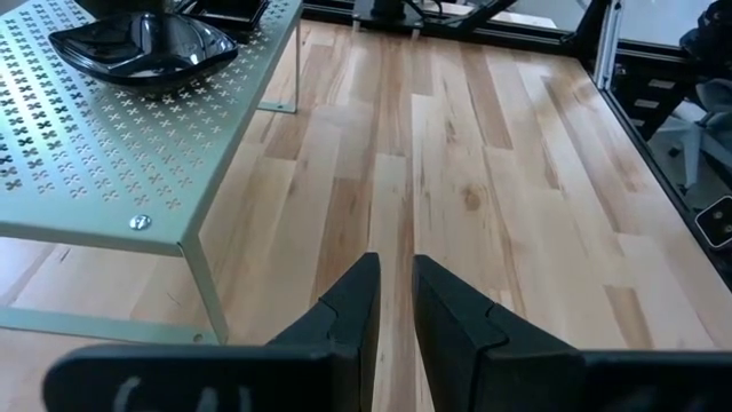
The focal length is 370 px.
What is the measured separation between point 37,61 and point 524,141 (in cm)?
50.2

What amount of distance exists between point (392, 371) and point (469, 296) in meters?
0.23

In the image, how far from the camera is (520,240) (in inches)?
14.89

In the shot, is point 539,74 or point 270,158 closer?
point 270,158

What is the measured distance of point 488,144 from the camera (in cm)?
48.1

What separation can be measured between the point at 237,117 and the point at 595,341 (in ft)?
1.10

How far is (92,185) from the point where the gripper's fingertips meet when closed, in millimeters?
175

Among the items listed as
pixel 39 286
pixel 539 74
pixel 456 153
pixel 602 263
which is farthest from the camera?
pixel 539 74

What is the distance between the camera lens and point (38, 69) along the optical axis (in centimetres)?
25.1

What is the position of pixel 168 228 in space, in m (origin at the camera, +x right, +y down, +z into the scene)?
(-0.096, 0.009, 0.178)

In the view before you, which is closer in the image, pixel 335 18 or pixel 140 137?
pixel 140 137

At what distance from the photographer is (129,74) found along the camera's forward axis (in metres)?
0.22

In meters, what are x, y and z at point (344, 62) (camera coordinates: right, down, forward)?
(-0.037, -0.231, 0.582)

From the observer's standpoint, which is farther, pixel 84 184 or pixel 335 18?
pixel 335 18

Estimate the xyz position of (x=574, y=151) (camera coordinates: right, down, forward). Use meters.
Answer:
(0.276, -0.077, 0.492)

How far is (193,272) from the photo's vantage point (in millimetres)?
199

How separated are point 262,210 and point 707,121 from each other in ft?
8.29

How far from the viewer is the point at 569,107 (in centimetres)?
56.9

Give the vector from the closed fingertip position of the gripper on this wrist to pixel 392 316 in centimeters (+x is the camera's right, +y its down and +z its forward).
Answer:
(1.0, 7.0, 19.8)

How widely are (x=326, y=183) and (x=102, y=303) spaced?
22.3 cm

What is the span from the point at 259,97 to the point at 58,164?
127 millimetres

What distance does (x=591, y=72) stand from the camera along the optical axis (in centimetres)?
65.7

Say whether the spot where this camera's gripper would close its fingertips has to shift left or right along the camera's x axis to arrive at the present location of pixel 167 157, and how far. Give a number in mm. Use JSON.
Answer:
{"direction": "left", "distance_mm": 125}

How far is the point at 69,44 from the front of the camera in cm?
22.7

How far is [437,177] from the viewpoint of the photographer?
427mm

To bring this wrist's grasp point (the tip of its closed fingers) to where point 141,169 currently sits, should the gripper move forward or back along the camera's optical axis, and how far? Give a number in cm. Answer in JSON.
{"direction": "forward", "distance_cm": 9.1}

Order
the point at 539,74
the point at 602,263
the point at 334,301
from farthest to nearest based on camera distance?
1. the point at 539,74
2. the point at 602,263
3. the point at 334,301
